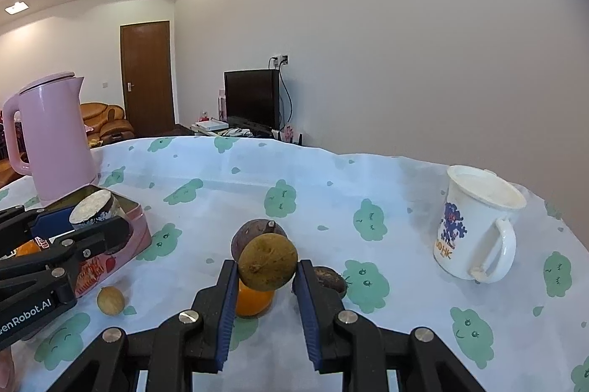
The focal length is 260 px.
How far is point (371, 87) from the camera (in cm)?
118.6
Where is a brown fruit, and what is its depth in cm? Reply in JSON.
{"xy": [109, 299], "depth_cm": 16.9}
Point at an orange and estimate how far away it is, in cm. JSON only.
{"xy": [251, 301], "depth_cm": 17.8}
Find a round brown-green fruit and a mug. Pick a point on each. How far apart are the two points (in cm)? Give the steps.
Round brown-green fruit: at (267, 263), depth ~ 11.0 cm
Mug: at (475, 227), depth ~ 17.7 cm
Gap across the image ~ 19.0 cm
Depth gap = 17.7 - 11.0 = 6.7 cm
Distance = sqrt(gap across the image**2 + depth gap**2) = sqrt(19.0**2 + 6.7**2) = 20.1 cm
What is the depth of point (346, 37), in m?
1.19
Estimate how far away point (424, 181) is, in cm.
30.5
